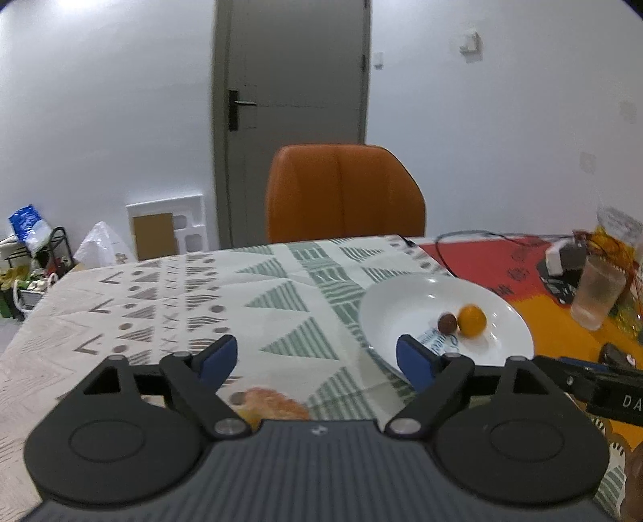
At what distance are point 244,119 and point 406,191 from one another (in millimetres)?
1053

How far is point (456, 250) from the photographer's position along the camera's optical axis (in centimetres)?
56.0

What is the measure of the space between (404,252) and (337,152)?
0.425 m

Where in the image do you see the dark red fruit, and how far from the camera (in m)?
(447, 322), 0.312 m

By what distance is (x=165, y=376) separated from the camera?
81mm

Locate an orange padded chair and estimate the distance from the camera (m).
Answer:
(344,193), 0.813 m

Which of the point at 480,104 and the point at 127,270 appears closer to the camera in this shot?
the point at 127,270

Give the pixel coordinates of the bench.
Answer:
(161, 305)

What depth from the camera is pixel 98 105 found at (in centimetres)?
109.1

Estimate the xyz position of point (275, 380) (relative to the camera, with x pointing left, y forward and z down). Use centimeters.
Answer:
(4.0, 26.7, 10.6)

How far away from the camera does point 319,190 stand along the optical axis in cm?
76.3

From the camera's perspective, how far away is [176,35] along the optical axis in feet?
3.493

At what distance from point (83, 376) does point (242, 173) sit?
147.7 centimetres

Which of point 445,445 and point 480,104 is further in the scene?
point 480,104

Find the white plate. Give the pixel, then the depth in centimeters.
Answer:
(402, 305), 35.4 centimeters

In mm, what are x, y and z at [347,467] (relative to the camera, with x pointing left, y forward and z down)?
(-5, 47, 38)

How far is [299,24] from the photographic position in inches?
48.43

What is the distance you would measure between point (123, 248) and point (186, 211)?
41.6 centimetres

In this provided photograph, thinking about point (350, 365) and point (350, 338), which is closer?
point (350, 365)

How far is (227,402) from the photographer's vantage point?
0.240 metres

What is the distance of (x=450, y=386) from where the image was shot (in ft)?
0.248
